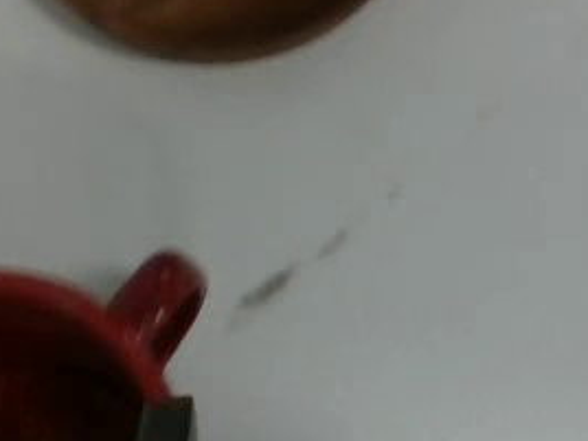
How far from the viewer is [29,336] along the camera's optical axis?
0.353m

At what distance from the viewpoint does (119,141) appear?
42.1cm

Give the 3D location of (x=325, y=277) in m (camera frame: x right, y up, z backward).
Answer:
(0.010, -0.018, -0.409)

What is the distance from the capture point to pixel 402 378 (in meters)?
0.400

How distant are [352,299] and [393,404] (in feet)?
0.114

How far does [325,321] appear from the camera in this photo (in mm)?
405

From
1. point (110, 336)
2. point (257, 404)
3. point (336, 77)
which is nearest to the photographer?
point (110, 336)

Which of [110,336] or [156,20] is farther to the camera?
[156,20]

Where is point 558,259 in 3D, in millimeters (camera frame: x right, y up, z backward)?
(82, -12, -413)

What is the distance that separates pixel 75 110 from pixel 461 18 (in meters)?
0.129

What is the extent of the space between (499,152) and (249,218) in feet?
0.270

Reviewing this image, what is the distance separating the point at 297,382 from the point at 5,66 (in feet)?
0.455

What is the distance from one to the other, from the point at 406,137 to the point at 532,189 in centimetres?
4.3

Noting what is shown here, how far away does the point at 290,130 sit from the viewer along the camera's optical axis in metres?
0.424

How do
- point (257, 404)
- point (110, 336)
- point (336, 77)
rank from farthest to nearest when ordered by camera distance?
point (336, 77) > point (257, 404) > point (110, 336)

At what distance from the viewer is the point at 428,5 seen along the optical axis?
0.438 m

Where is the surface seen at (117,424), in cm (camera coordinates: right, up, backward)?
(-5.1, -6.0, -38.4)

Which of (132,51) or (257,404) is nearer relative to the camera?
(257,404)

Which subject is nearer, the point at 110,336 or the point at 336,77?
the point at 110,336

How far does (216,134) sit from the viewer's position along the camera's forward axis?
423mm

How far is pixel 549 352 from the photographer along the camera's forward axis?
40.4cm

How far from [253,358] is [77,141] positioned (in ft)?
0.294

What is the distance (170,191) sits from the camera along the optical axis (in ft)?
1.366
